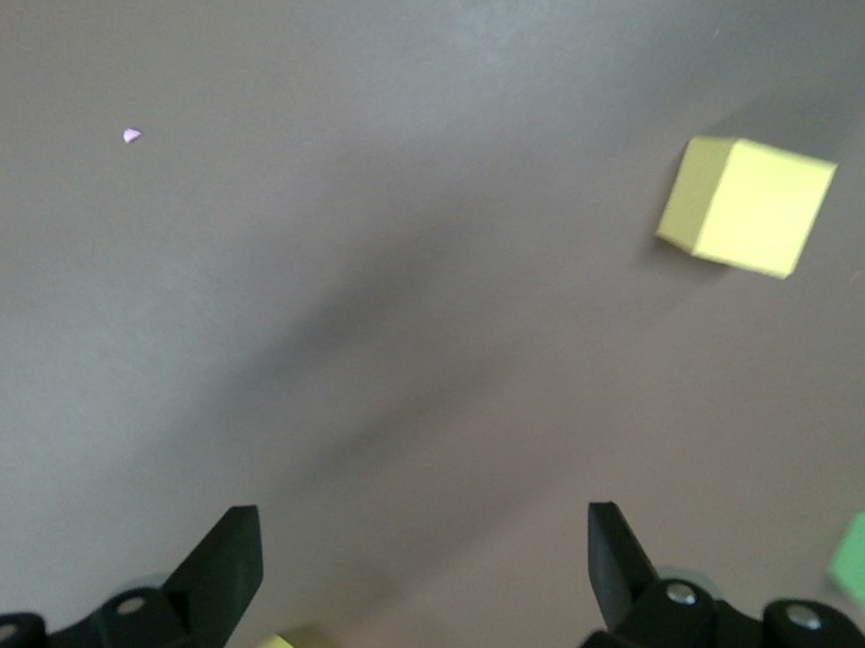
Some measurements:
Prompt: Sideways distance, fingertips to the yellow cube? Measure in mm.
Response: Right by 168 mm

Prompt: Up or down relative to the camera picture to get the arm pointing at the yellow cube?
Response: Up

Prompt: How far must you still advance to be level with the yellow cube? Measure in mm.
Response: Roughly 152 mm

